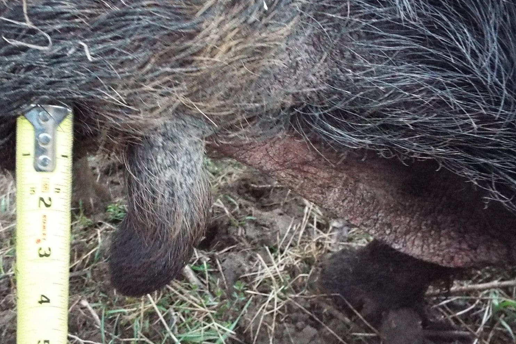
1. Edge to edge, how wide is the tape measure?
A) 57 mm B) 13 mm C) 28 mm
C
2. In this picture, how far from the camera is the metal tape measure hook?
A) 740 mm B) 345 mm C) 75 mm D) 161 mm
B
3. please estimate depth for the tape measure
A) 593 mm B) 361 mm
B
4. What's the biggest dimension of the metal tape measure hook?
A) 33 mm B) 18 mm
A
